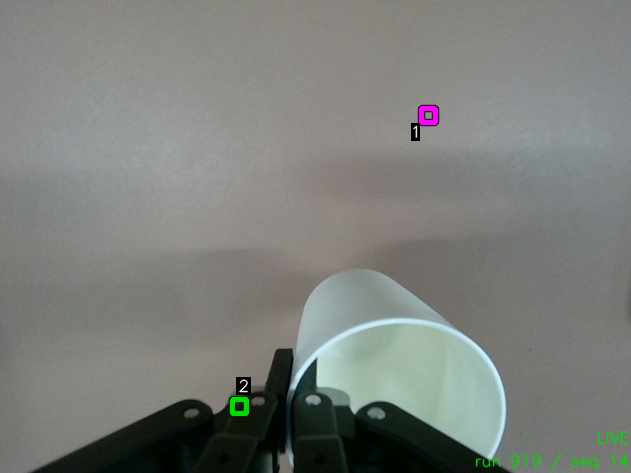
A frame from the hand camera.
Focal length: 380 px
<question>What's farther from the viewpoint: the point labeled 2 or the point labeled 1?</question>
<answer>The more distant is the point labeled 1.</answer>
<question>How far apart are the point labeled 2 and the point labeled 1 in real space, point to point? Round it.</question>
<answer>Close to 0.24 metres.</answer>
